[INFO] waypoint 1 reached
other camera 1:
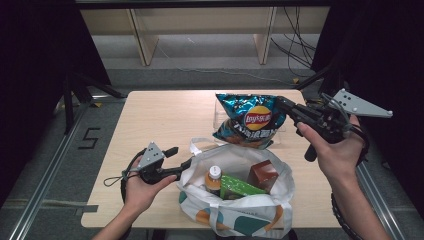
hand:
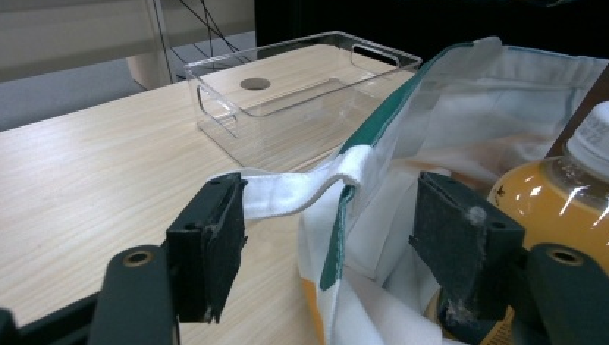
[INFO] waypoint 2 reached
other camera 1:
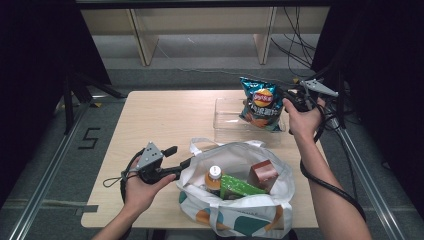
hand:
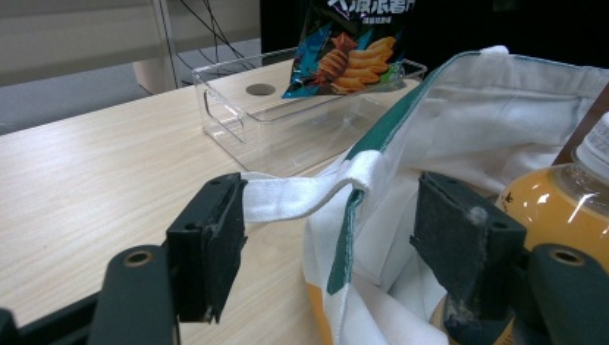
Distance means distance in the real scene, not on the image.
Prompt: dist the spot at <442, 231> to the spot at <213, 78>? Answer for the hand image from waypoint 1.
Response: 39.0 cm.

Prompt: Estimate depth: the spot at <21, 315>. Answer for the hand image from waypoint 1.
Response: 21.0 cm.

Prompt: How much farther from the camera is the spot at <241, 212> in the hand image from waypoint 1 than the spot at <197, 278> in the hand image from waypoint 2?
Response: 2.8 cm.

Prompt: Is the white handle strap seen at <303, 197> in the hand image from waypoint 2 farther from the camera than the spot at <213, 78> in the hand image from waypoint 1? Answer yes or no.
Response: No.

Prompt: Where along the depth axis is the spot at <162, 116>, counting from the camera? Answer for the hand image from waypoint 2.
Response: 43.3 cm.

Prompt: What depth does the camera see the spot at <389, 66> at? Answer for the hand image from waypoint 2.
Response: 38.7 cm.

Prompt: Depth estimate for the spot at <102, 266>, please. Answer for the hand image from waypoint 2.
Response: 24.2 cm.

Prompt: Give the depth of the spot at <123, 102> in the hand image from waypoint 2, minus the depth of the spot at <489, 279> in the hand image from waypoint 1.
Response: 180.6 cm.

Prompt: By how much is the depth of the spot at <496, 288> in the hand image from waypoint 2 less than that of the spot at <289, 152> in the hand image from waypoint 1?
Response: 26.6 cm.

